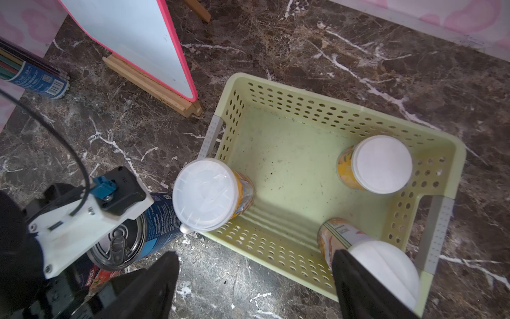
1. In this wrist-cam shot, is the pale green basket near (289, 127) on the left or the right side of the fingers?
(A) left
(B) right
(B) right
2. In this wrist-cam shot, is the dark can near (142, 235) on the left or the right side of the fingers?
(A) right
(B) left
(B) left
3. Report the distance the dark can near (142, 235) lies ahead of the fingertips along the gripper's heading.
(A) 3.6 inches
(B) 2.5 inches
(A) 3.6 inches
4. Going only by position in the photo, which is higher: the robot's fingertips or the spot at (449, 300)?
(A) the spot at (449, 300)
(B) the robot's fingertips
(B) the robot's fingertips
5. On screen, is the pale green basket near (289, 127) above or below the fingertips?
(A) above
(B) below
(A) above
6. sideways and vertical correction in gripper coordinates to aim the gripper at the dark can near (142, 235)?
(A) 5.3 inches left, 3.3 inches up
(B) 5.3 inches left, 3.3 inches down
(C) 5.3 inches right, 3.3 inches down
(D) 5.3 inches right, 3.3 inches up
(B) 5.3 inches left, 3.3 inches down
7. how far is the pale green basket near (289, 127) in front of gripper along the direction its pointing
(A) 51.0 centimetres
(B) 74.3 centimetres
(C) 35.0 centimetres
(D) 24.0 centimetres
(D) 24.0 centimetres
